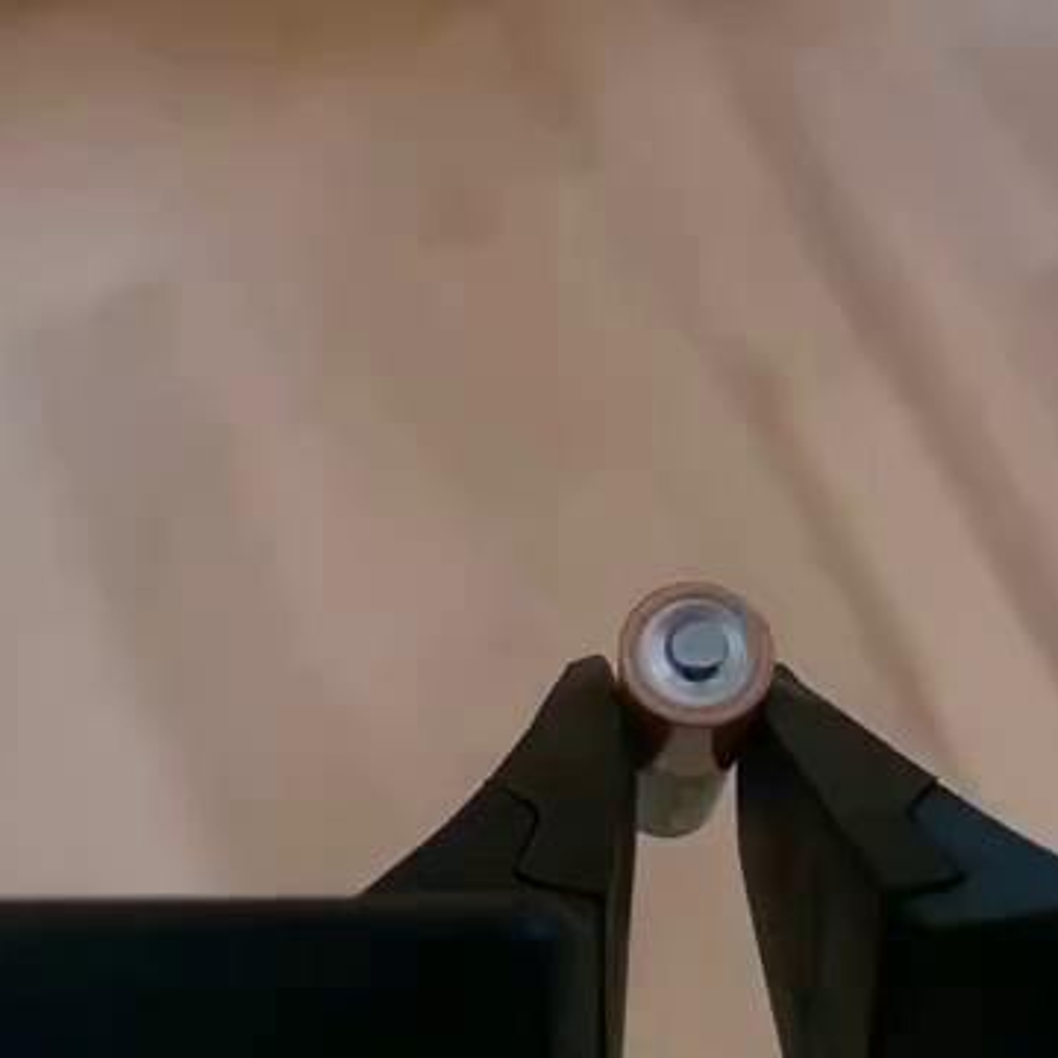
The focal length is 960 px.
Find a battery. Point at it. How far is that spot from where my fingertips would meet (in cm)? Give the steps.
Where the fingertips would meet: at (701, 706), depth ≈ 11.0 cm
Battery: at (695, 642), depth ≈ 9.1 cm
Forward = object depth - fingertip depth = 9.1 - 11.0 = -1.9 cm
Right of the fingertips ≈ -0.2 cm
Down from the fingertips ≈ -0.9 cm
Distance = √(forward² + right² + down²) = √((-1.9)² + (-0.2)² + (-0.9)²) = 2.1 cm
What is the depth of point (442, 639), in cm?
25.9
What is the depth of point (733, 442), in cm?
28.8
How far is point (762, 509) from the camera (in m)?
0.28
